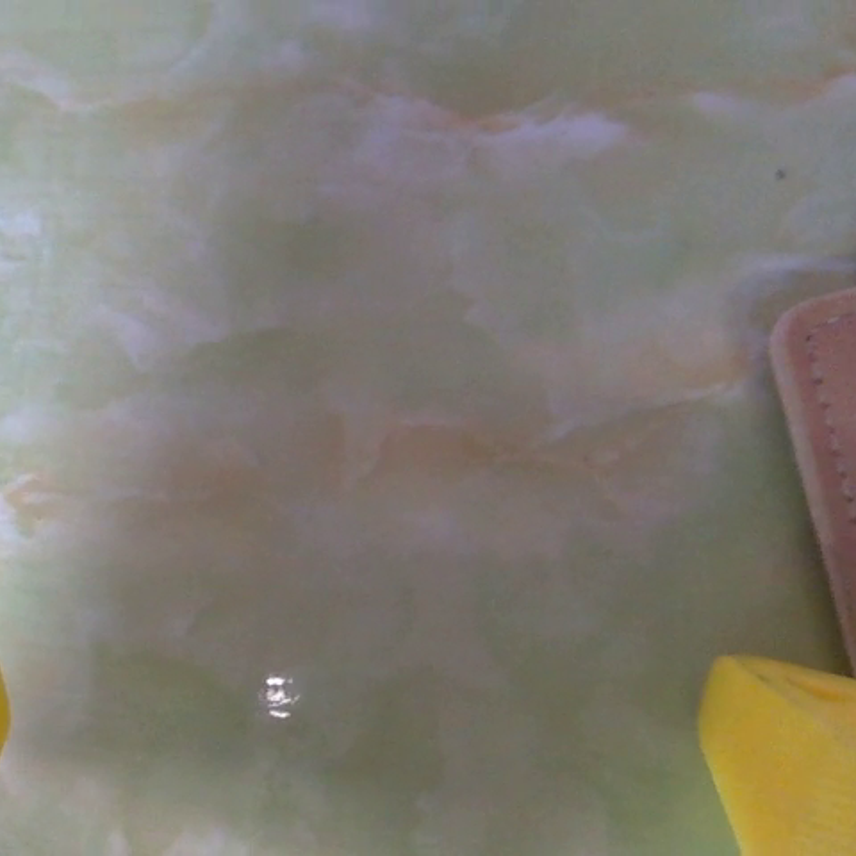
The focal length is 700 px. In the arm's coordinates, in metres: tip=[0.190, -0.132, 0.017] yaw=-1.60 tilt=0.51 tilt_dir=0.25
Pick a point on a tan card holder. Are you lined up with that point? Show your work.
Tan card holder: at (839, 346)
Going straight down, the gripper lands at: (358, 629)
Error right in the image ≈ 0.063 m
Error up in the image ≈ 0.041 m
Image right, in the arm's axes = (cos(yaw), sin(yaw)) = (cos(-1.60), sin(-1.60)) = (-0.029, -1.000)
Image up, in the arm's axes = (-sin(yaw), cos(yaw)) = (1.000, -0.029)
Move = error right × image right + error up × image up = 0.063 × (-0.029, -1.000) + 0.041 × (1.000, -0.029) = (0.039, -0.064) m
Goal = tip + move = (0.190, -0.132) + (0.039, -0.064) = (0.229, -0.196) m
Distance to move = √(0.039² + (-0.064)²) = 0.075 m
Lined up (within 0.02 m)? 0.075 ≥ 0.02, so no
